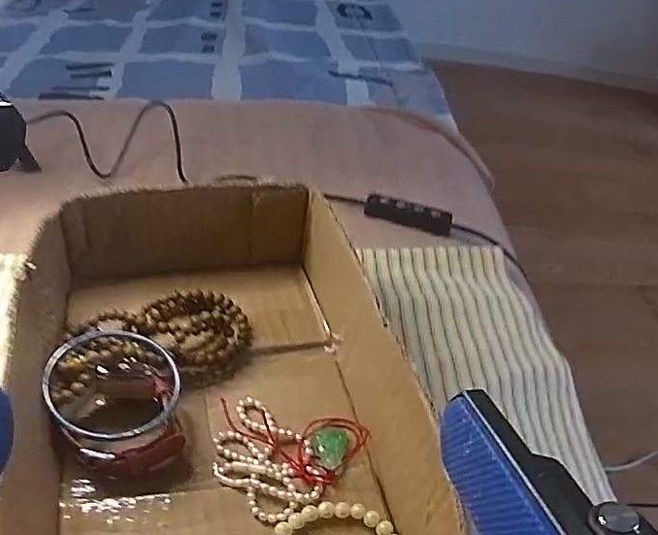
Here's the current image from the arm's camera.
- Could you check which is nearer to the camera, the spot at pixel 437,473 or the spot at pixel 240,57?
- The spot at pixel 437,473.
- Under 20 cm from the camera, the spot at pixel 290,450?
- No.
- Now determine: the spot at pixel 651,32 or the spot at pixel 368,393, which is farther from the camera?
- The spot at pixel 651,32.
